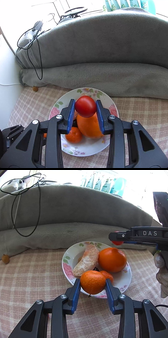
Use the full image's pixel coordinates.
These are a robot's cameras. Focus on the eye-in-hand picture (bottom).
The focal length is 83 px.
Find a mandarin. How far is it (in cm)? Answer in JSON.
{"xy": [92, 282], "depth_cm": 10.1}
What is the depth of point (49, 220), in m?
0.213
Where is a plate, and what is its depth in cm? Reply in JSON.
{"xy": [69, 260], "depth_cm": 19.6}
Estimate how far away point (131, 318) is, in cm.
4.7
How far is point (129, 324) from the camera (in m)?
0.042
